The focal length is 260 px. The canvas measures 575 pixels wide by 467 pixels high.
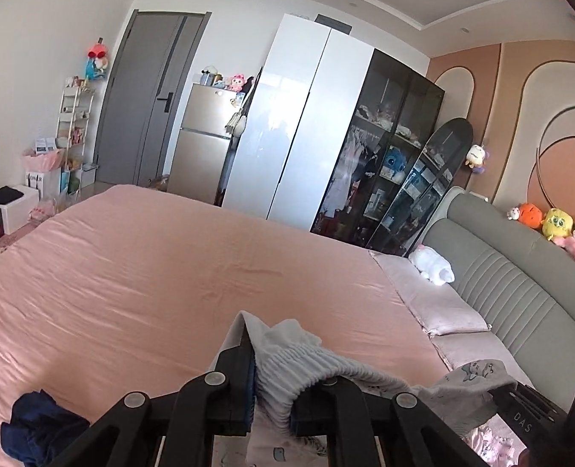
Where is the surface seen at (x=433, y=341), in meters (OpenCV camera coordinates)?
(0.530, 0.369, 0.773)

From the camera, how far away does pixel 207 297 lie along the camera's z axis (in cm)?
66.6

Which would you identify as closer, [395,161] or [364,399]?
[364,399]

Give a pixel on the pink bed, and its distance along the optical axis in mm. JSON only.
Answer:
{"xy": [144, 274], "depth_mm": 648}

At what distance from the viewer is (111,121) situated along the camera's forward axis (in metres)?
2.054

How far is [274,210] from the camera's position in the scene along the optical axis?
2.061m

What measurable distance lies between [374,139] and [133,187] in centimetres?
175.2

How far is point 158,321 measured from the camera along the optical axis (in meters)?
0.521

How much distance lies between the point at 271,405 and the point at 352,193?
212.0 centimetres

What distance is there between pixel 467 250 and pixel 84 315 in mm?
1577

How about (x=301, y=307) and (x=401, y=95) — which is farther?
(x=401, y=95)

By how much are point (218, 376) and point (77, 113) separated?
256.7cm

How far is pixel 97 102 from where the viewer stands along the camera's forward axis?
185.2cm

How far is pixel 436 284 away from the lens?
1145mm

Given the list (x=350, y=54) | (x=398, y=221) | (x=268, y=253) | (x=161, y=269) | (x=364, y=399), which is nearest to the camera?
(x=364, y=399)

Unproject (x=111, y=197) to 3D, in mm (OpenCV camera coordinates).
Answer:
(-806, -188, 1003)

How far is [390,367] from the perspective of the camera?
0.612 m

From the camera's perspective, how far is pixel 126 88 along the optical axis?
6.371ft
